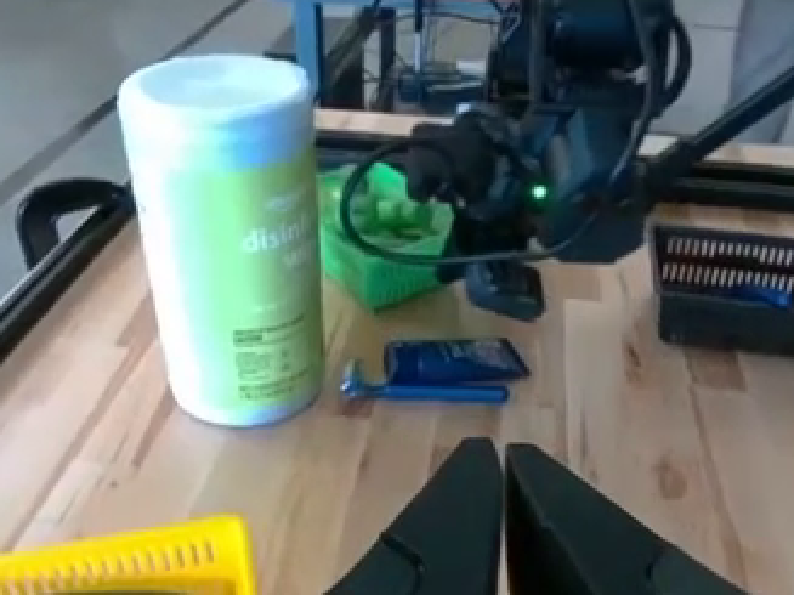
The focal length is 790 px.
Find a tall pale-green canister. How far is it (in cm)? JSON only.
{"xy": [214, 108], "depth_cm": 40.6}
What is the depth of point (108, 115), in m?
3.352
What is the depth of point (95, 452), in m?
0.501
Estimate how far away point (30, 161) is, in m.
2.939
